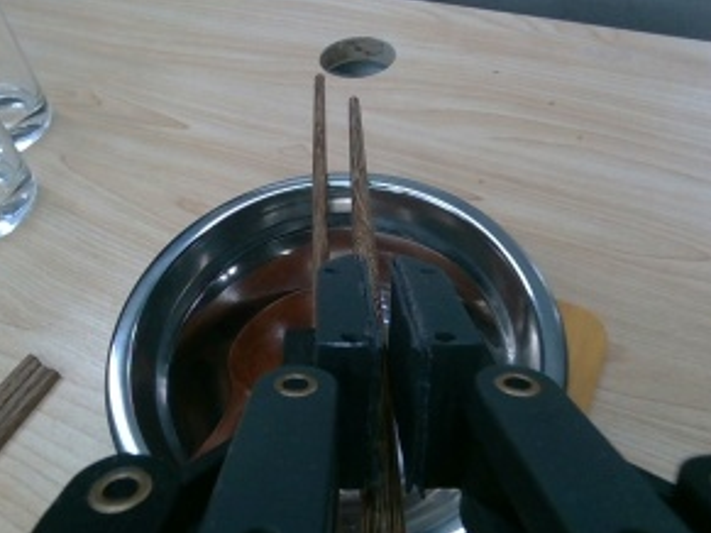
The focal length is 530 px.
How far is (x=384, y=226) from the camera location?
200 mm

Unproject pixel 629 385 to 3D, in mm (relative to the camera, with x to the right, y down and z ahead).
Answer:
(99, 43, 197)

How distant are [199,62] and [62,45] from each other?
12.0 cm

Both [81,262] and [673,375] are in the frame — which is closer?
[673,375]

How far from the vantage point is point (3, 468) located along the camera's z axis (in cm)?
18.9

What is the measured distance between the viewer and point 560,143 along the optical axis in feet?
0.923

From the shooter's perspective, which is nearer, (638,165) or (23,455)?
(23,455)

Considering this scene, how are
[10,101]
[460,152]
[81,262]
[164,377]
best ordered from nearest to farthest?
[164,377] < [81,262] < [460,152] < [10,101]

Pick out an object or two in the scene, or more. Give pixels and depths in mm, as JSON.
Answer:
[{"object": "shiny steel bowl", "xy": [179, 304], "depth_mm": 182}]

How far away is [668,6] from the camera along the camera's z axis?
1.462 m

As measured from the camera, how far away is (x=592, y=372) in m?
0.197

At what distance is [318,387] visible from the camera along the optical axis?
0.230 feet

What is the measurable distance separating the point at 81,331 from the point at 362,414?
0.619ft

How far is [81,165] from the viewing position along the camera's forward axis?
0.296 m

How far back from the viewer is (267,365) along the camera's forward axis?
0.178 meters

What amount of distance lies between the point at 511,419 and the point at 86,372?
19.7 cm

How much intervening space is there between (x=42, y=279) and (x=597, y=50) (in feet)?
1.117

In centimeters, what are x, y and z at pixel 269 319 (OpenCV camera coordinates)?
(-3.2, 1.9, 19.6)
